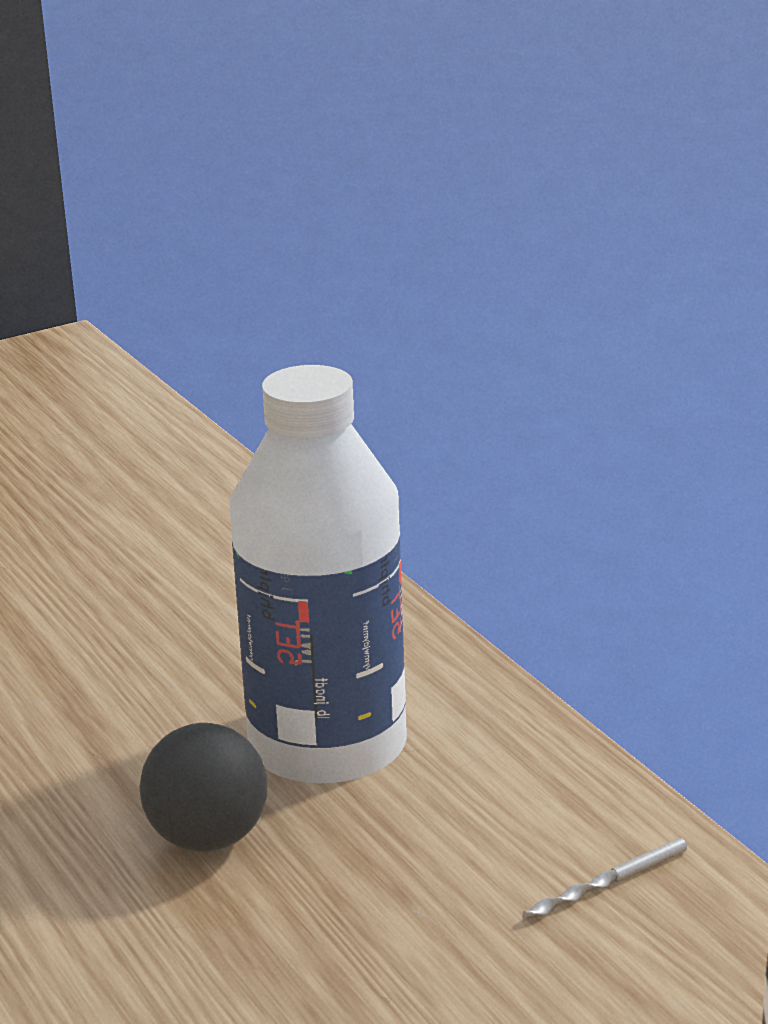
Input: Which is further off, the spot at (622,921) or the spot at (137,704)? Answer in a sentence.
Output: That would be the spot at (137,704).
Input: Which is further off, the spot at (261,80) or the spot at (252,466)? Answer in a sentence.
Output: That would be the spot at (261,80).
Input: Which is further off, the bottle at (318,587) or the spot at (241,454)? Answer in a sentence.
Output: That would be the spot at (241,454).
Input: How far from the bottle at (318,587) is the spot at (252,466), in cm? Tell me briefly.
Output: Somewhere around 4.7 cm.
Input: How far away from the viewer does the ball at (203,787) sit, in cm? Tell me briefly.
Output: Estimated at 65.7 cm.
Input: Camera-to-spot at (363,704) range, in cm? Answer in a sentence.
Output: The camera is 70.3 cm from the spot at (363,704).
